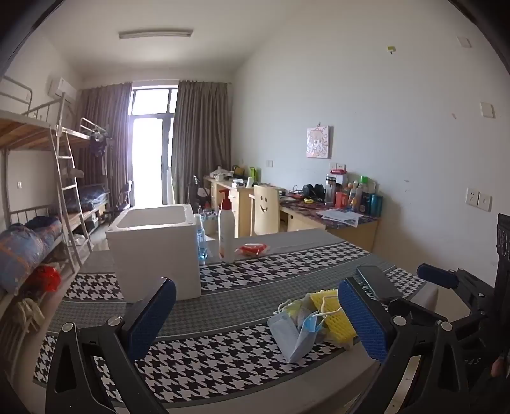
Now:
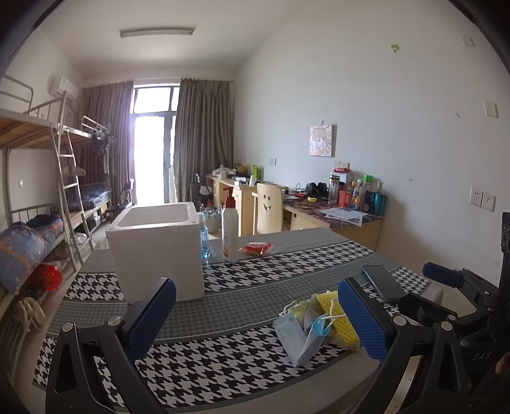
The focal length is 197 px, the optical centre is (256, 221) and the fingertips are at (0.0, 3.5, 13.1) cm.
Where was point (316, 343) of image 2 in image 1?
[308, 340]
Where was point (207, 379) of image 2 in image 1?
[203, 375]
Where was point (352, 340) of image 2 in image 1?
[344, 338]
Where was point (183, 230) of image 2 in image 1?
[180, 231]
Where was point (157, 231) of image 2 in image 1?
[155, 232]
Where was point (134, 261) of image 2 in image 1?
[133, 261]
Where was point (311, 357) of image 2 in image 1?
[305, 354]
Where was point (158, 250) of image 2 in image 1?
[156, 251]
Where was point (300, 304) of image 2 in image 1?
[294, 303]
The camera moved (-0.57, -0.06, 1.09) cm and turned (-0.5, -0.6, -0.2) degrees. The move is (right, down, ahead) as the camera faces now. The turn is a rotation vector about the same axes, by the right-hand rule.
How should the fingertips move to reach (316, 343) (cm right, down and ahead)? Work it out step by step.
Same point in image 1: (308, 340)
Lens distortion: too large to triangulate
Depth ≈ 18.7 cm
Right of the camera ≈ 6.9 cm
Down from the camera ≈ 13.9 cm
From the fingertips = (right, down, depth) − fingertips = (6.9, 13.9, 18.7) − (0.0, 3.5, 13.1) = (6.9, 10.4, 5.6) cm
Between the fingers? no
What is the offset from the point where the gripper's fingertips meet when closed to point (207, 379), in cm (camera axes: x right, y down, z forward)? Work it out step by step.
Same point in image 1: (203, 375)
Lens distortion: too large to triangulate
Depth ≈ 18.8 cm
Right of the camera ≈ -6.4 cm
Down from the camera ≈ 20.4 cm
From the fingertips = (right, down, depth) − fingertips = (-6.4, 20.4, 18.8) − (0.0, 3.5, 13.1) = (-6.4, 16.9, 5.7) cm
Between the fingers? no
